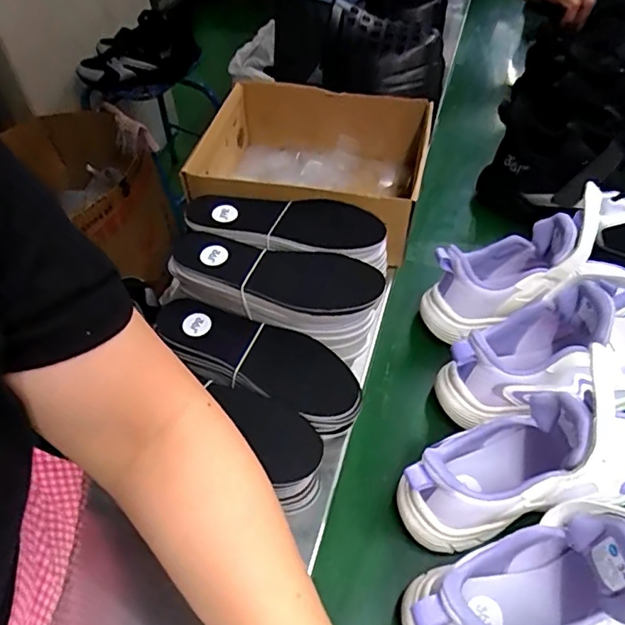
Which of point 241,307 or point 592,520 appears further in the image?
point 241,307

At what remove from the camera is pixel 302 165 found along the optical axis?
74.1cm

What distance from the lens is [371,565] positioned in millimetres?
444

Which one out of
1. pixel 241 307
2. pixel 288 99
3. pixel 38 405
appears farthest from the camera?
pixel 288 99

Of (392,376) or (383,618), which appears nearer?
(383,618)

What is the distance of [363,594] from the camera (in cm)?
42.8

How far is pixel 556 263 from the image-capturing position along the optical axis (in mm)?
512

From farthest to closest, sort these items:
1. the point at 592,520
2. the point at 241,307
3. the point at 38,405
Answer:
the point at 241,307 > the point at 592,520 > the point at 38,405

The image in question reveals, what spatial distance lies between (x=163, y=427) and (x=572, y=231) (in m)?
0.434

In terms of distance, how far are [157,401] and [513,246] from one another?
429mm

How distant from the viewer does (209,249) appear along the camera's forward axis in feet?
1.744

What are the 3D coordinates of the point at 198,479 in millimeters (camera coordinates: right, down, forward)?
(-59, 86, 276)

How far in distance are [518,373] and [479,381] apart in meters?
0.035

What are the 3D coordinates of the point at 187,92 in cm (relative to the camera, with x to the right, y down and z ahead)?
(-40.5, -71.0, 172.1)

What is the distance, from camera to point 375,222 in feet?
1.802

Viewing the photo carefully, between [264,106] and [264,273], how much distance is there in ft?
1.121

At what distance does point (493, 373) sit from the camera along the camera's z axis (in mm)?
471

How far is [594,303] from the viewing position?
18.28 inches

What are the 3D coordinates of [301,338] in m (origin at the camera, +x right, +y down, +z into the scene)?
(-0.010, 0.025, 0.504)

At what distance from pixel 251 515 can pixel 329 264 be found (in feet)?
0.940

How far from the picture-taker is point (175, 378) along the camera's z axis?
0.292m

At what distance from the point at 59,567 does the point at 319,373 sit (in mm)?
251

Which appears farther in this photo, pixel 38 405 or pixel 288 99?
pixel 288 99
